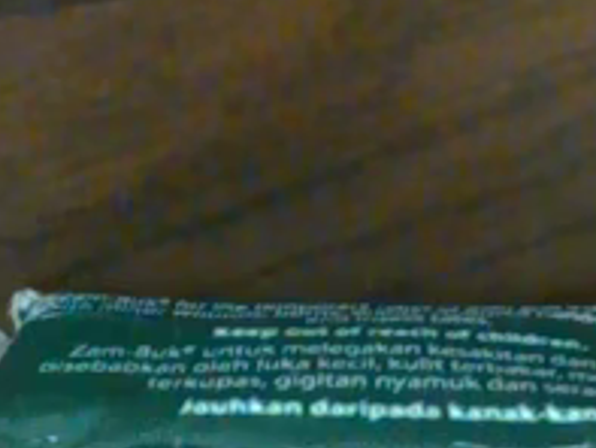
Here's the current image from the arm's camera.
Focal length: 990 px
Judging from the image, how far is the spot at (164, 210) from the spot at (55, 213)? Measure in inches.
0.4
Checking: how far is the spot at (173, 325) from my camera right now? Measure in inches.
3.1
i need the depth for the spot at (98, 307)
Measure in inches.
3.2
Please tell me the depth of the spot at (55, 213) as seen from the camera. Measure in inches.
3.2
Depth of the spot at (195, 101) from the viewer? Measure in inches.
3.1
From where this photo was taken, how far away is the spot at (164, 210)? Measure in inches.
3.2
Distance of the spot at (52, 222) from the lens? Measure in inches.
3.2
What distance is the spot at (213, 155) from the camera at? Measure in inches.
3.2
